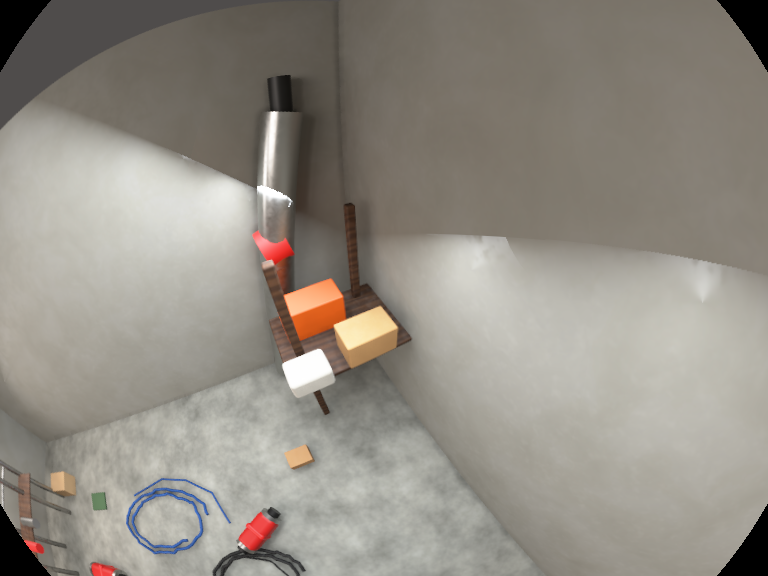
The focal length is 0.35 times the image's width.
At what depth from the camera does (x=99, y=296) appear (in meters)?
0.992

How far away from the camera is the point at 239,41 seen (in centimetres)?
74.3

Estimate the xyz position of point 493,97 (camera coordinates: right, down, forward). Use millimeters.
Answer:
(282, -490, 520)

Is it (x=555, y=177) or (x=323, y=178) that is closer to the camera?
(x=555, y=177)

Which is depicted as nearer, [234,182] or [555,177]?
[555,177]

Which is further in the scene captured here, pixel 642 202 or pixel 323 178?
pixel 323 178

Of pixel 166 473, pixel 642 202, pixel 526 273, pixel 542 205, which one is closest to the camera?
pixel 642 202

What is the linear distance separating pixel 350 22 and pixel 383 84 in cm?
49.2

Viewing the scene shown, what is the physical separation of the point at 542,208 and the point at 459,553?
2.020 meters

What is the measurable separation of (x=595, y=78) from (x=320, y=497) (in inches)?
91.71

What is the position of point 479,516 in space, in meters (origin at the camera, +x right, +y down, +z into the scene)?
(0.659, 1.577, 1.267)

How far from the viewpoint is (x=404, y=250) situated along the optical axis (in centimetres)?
122.3

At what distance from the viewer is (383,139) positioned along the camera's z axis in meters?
1.030

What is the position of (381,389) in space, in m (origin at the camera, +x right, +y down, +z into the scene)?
(-0.021, 0.834, 2.074)

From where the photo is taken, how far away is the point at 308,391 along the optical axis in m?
1.175

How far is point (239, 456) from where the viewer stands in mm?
1547

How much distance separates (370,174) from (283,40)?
2.939ft

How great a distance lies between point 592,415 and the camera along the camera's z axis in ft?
1.774

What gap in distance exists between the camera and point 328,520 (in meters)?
1.272

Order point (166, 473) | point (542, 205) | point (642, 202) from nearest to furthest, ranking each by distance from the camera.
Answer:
point (642, 202), point (542, 205), point (166, 473)

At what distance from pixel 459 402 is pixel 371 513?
1.044 m

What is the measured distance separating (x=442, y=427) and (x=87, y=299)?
8.245 feet

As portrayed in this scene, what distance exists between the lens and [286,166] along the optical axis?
1.158 meters
